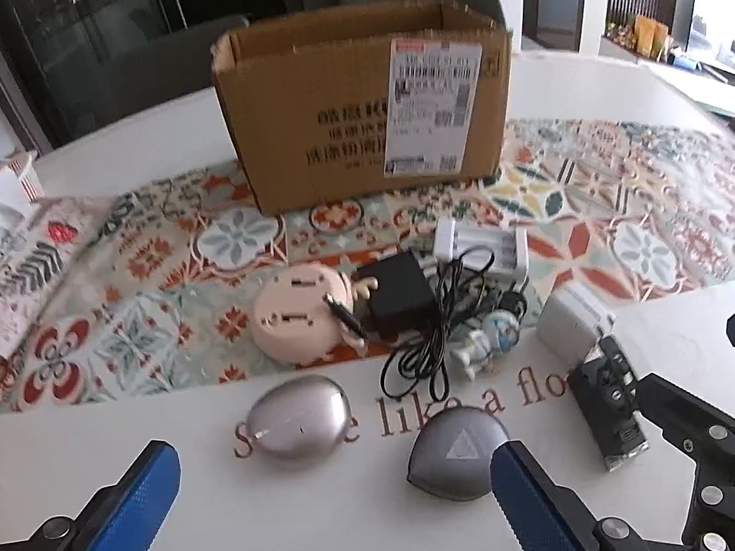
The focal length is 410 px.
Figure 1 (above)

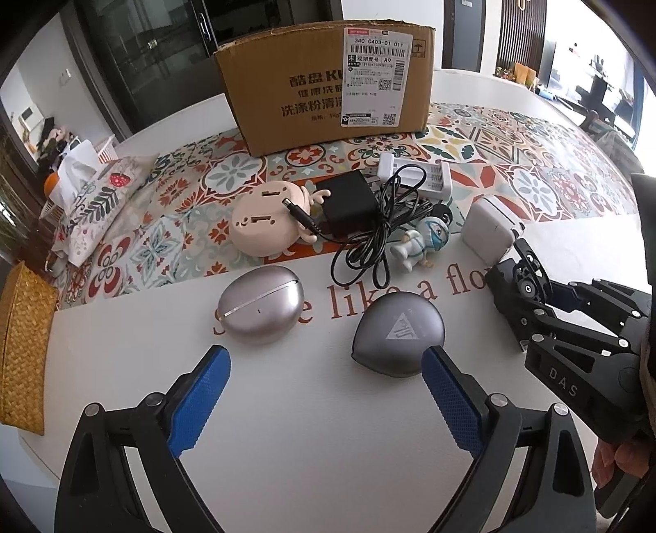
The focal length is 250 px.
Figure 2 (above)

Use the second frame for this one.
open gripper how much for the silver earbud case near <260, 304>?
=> About 2.4 in.
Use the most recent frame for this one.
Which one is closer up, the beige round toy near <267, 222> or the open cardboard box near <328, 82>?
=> The beige round toy.
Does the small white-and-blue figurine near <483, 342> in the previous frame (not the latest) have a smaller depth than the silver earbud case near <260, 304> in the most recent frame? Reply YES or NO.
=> NO.
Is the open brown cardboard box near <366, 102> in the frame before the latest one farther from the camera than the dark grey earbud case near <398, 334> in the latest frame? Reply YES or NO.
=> YES.
